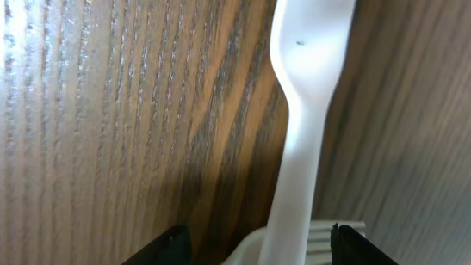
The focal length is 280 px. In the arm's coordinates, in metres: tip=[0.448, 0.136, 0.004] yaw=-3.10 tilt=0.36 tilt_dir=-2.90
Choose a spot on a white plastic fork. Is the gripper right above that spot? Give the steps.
White plastic fork: at (312, 17)
Spot straight below the gripper: (243, 216)
Gap right in the picture ≈ 0.022 m
Gap up in the picture ≈ 0.070 m
Picture right, in the arm's axes = (cos(yaw), sin(yaw)) = (cos(-3.10), sin(-3.10)) = (-0.999, -0.042)
Picture up, in the arm's axes = (-sin(yaw), cos(yaw)) = (0.042, -0.999)
Move = gap right · picture right + gap up · picture up = 0.022 · (-0.999, -0.042) + 0.070 · (0.042, -0.999) = (-0.019, -0.071) m
Goal = tip + move = (0.448, 0.136) + (-0.019, -0.071) = (0.429, 0.065) m
Distance to move = √((-0.019)² + (-0.071)²) = 0.073 m
Lined up (within 0.02 m)? 0.073 ≥ 0.02, so no
